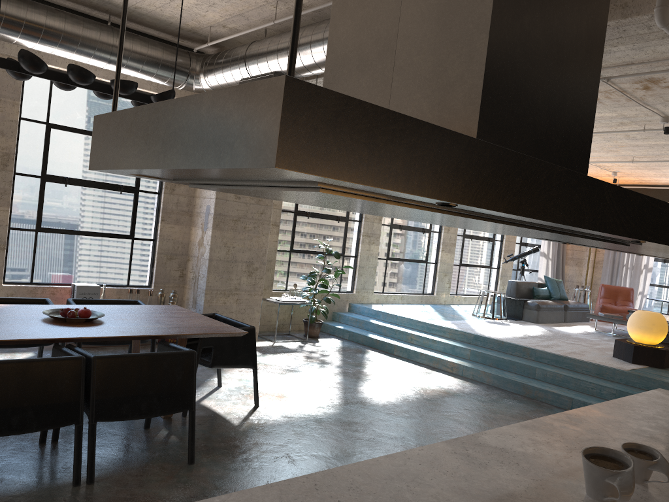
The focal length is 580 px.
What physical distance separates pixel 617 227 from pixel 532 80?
0.33 meters

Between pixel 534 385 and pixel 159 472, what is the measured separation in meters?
4.56

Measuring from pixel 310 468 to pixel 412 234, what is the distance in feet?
24.7

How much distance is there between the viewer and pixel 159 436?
4267 millimetres

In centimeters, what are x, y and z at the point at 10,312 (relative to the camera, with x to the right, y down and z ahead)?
(-246, 47, 439)

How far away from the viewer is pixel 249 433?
4.56 metres

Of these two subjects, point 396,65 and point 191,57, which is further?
point 191,57

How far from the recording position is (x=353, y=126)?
0.63 m

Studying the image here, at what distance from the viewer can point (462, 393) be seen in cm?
656

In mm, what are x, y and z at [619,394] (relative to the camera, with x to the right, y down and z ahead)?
(3096, 1560, 6305)

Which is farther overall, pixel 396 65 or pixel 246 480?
pixel 246 480

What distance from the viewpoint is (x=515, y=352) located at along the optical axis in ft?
25.1

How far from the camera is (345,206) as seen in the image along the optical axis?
1043mm

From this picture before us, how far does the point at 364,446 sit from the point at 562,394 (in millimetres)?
2952

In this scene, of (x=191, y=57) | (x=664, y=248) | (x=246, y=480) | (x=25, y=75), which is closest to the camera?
(x=664, y=248)

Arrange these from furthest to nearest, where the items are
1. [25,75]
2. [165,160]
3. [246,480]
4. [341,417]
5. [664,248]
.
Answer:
[341,417] > [25,75] > [246,480] > [664,248] > [165,160]

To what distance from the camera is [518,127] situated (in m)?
0.97

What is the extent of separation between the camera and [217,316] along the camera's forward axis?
5553mm

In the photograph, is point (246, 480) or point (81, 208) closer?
point (246, 480)

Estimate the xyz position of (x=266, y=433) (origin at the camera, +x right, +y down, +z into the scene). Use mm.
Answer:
(-541, 1447, 4591)

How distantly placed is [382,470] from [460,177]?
4.08 feet

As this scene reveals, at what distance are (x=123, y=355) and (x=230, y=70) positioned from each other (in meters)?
3.94

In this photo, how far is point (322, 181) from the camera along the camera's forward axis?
0.66 m
